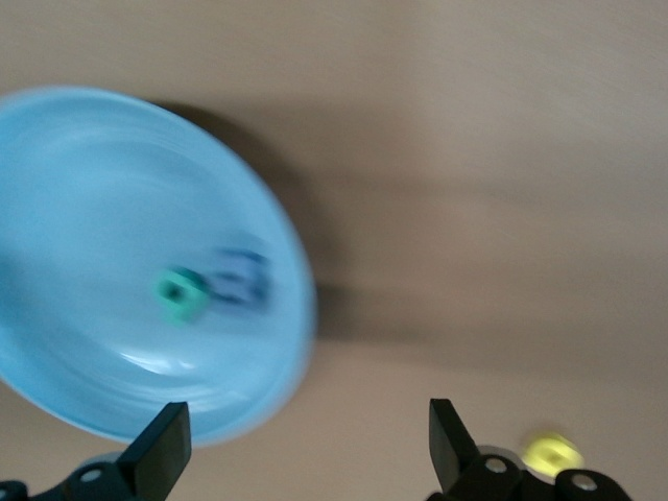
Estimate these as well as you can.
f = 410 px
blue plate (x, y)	94,219
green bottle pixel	green bottle not found
